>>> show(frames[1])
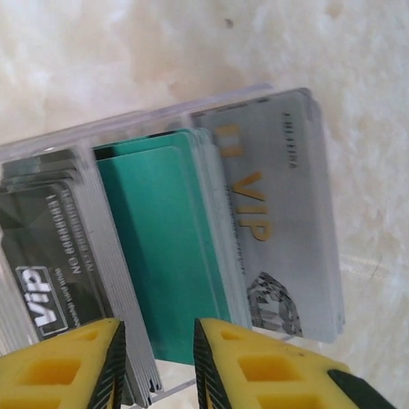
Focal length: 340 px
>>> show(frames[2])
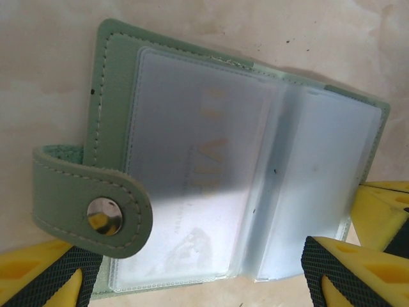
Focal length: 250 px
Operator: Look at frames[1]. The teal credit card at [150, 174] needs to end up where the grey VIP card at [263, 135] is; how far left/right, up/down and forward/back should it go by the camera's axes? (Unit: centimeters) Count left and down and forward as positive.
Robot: -3.8, -1.3, 0.3
